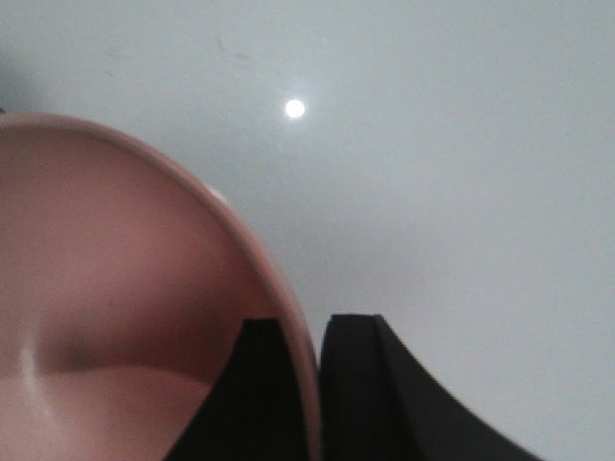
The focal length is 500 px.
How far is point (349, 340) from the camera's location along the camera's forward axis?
0.351 ft

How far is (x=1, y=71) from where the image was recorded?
33.9 centimetres

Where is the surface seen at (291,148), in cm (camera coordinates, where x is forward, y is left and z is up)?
(31.4, 1.0, 5.2)

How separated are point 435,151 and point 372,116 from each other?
0.149 ft

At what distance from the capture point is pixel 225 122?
0.321m

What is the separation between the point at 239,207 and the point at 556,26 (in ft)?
0.786

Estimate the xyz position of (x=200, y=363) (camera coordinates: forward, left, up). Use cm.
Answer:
(15.4, 3.3, -4.1)

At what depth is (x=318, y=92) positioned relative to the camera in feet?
1.065

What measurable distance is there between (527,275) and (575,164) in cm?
7.6

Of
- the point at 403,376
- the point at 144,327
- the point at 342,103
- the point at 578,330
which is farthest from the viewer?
the point at 342,103

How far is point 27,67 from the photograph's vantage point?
0.339 meters

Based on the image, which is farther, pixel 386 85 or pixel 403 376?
pixel 386 85

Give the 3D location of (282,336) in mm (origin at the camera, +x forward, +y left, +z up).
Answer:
(111, 6, -23)

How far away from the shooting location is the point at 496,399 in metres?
0.268

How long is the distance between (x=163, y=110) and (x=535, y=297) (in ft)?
0.832

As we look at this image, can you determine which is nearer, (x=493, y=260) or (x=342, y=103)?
(x=493, y=260)

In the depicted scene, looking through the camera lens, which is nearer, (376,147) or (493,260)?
(493,260)

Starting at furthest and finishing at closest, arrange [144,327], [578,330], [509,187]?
[509,187] → [578,330] → [144,327]

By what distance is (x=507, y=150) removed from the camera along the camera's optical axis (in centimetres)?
30.7

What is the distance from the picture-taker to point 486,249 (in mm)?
290

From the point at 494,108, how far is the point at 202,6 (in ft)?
0.692

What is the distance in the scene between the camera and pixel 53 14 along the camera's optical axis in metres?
0.352

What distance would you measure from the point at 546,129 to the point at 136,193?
26.3 cm
